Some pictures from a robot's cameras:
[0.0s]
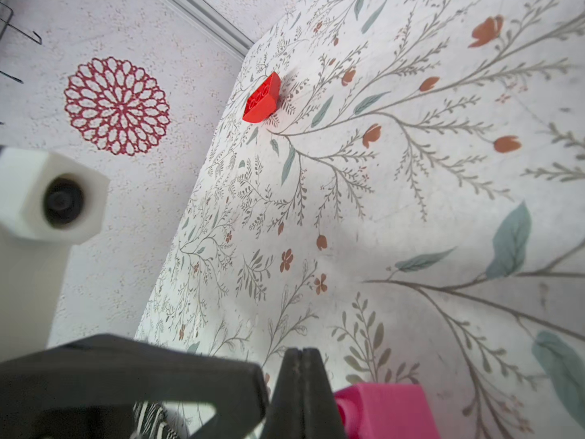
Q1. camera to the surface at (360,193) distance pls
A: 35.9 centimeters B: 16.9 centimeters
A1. B

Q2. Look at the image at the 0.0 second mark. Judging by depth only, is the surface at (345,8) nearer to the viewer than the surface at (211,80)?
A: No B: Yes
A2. B

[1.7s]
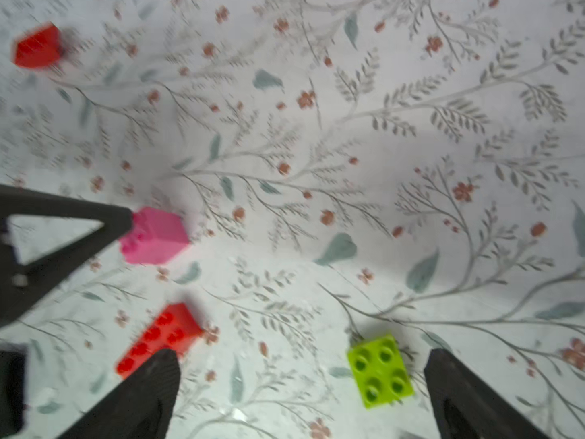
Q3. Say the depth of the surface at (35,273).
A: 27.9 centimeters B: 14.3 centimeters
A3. B

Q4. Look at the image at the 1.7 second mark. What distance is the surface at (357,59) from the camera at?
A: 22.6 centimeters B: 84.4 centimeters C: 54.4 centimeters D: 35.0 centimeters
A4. A

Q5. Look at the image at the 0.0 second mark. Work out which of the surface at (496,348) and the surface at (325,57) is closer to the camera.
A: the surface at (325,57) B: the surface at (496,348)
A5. B

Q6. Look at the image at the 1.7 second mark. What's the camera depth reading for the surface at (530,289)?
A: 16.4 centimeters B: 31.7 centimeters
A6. A

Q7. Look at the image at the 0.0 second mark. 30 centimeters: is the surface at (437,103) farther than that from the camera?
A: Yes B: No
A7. B

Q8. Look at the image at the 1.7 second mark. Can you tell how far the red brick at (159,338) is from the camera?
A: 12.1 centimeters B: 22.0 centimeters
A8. B

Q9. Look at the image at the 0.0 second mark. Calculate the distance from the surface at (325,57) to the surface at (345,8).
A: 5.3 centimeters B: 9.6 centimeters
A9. A

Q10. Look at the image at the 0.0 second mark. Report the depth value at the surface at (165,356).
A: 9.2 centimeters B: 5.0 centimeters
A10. A

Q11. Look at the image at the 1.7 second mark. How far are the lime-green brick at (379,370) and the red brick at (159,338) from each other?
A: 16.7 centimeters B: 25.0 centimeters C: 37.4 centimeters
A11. A

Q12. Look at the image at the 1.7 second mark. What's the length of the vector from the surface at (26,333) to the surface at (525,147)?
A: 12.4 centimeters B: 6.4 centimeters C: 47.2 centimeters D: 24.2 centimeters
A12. C

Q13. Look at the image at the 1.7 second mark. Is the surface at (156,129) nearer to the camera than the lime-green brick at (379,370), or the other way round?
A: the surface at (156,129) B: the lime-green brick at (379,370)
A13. B

